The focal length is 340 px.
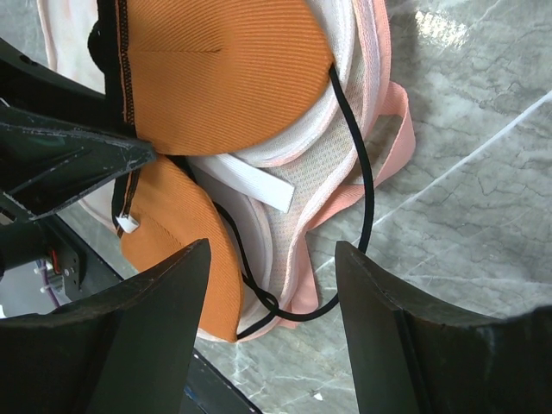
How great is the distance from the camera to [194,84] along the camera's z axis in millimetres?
207

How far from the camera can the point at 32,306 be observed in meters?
0.641

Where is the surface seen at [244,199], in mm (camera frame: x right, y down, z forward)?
(-27, -4, 238)

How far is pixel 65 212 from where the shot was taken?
0.454 m

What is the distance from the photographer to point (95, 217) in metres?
0.380

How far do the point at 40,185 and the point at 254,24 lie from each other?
156 millimetres

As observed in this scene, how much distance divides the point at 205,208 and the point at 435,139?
0.141m

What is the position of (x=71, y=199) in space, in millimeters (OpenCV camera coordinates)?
(-130, -3, 207)

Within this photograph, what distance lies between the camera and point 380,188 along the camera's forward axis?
7.84 inches

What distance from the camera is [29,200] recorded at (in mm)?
197

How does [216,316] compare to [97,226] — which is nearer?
[216,316]

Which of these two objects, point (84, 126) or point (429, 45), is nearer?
point (429, 45)

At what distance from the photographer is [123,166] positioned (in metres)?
0.209

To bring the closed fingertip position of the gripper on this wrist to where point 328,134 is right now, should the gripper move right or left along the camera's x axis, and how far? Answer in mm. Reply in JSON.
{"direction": "right", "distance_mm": 30}

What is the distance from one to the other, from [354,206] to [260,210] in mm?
65

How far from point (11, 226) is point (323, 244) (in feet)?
1.472

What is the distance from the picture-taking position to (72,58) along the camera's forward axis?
1.109 ft

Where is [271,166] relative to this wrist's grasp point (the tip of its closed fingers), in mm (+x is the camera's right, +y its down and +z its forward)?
(-2, -42, 63)

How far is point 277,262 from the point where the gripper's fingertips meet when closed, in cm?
9.2

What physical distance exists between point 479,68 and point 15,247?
0.544 m

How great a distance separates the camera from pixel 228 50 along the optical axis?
0.633ft

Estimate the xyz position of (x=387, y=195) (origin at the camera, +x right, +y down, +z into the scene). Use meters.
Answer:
(0.061, -0.006, 0.198)

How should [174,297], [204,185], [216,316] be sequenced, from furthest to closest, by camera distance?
[204,185] > [216,316] > [174,297]

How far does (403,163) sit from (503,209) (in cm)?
5.3

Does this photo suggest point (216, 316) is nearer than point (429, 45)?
No

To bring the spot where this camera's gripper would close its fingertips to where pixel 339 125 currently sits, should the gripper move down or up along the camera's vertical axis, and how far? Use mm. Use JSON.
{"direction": "up", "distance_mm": 61}

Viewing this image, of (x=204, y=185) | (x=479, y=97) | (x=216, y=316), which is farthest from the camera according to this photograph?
(x=204, y=185)
